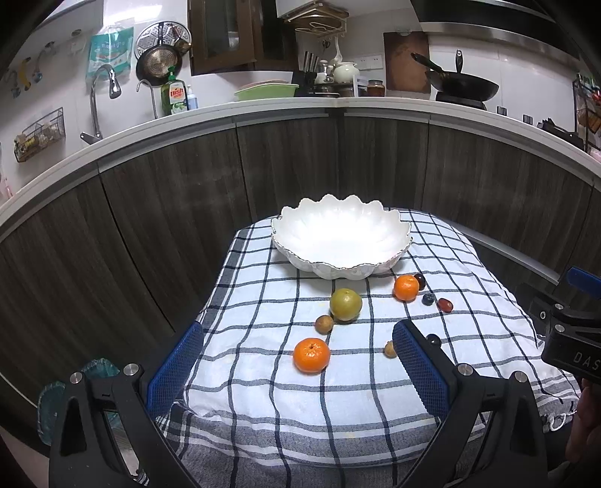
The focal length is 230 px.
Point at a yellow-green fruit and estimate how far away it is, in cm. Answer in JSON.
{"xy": [345, 302], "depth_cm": 31.2}
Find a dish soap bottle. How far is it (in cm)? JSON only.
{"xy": [174, 99], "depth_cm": 71.0}
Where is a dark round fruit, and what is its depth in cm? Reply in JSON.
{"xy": [445, 305], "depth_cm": 31.1}
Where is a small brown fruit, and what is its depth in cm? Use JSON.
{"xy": [324, 324], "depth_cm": 30.8}
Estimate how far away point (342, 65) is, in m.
0.950
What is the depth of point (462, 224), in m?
0.608
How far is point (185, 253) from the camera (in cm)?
62.2
